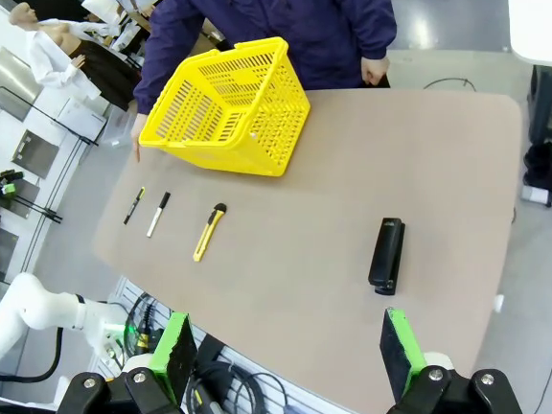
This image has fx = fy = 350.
[INFO] Euclidean distance the stapler at column 387, row 254 to the basket at column 230, row 111 (cm): 61
[INFO] pixel column 68, row 228 distance from pixel column 40, row 0 (cm): 266
[INFO] the stapler at column 387, row 254 range from camera (cm): 50
